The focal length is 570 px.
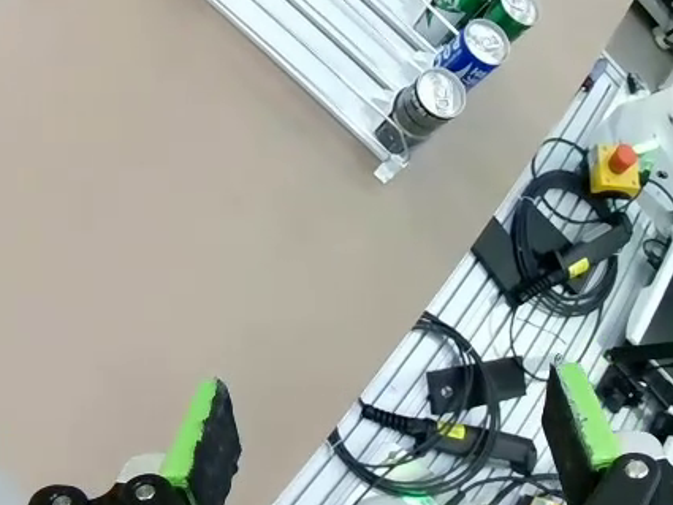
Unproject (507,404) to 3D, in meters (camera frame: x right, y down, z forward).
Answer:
(0.243, 0.219, 0.779)

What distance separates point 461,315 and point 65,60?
0.597 meters

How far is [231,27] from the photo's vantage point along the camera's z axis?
59.1 cm

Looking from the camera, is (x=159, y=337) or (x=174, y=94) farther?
(x=174, y=94)

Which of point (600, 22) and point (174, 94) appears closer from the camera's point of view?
point (174, 94)

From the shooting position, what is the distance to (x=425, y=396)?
0.752m

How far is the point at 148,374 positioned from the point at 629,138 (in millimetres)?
844

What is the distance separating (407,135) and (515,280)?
35.2 cm

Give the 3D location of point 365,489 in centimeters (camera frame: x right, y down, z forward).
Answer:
(3.5, 30.0, 68.4)

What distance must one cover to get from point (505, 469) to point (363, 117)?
20.05 inches

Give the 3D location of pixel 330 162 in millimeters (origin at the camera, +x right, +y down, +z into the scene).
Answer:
(-7, -96, 605)

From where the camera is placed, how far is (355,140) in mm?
618

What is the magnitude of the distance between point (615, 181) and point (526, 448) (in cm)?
43.5

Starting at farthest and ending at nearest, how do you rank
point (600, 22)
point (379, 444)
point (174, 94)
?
point (600, 22) → point (379, 444) → point (174, 94)

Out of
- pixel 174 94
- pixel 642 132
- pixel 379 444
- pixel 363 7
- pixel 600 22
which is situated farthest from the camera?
pixel 642 132

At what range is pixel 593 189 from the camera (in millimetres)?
862

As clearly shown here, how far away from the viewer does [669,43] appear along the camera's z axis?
212.3 cm

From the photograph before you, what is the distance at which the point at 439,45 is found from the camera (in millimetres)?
654

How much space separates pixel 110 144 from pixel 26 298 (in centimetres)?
17.2

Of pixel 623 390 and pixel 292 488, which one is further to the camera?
pixel 623 390

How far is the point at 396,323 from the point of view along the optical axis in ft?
1.964

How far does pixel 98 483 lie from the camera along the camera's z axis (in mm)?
483

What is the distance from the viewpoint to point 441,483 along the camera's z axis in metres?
0.697
